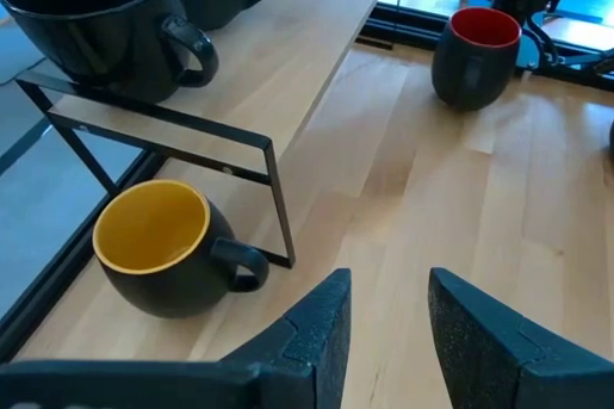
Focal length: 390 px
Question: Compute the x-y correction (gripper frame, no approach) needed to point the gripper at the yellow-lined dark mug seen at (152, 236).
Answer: Left 18.8 centimetres, then down 7.9 centimetres

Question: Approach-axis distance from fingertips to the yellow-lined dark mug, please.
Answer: 21.5 centimetres

